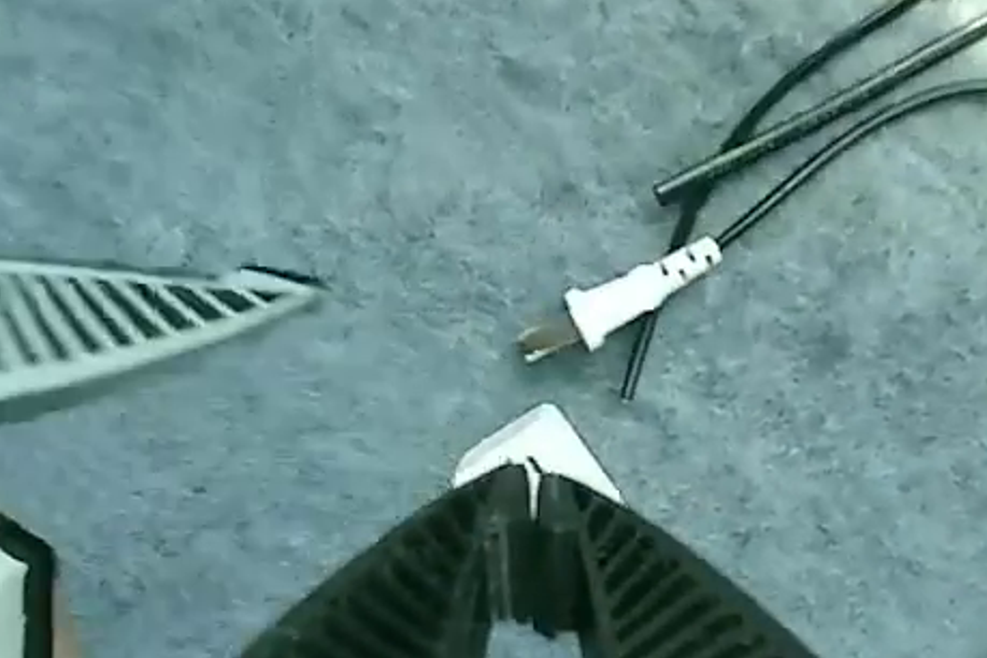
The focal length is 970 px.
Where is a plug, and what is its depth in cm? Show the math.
Pixel: (596, 312)
Edge pixels: (525, 359), (701, 239)
Size in pixels = sqrt((701 - 525)^2 + (359 - 239)^2) = 213 px
Actual size: about 5.4 cm
Depth = focal length * actual size / size in pixels = 970 * 5.4 / 213 = 24.6 cm
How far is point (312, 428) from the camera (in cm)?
25.2
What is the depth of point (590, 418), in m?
0.252
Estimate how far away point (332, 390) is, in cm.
25.0
